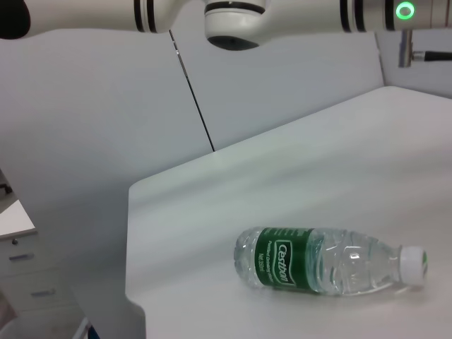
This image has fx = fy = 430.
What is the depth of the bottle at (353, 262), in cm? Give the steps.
Real size: about 17.7 cm
Endpoints: (235, 255), (426, 267)
Size in the image = sqrt((426 - 235)^2 + (267 - 255)^2) = 191 px
Distance from the camera = focal length * real size / size in the image = 430 * 17.7 / 191 = 39.8 cm
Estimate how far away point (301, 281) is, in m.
0.397
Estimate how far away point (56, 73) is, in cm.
80.2
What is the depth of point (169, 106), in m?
0.870
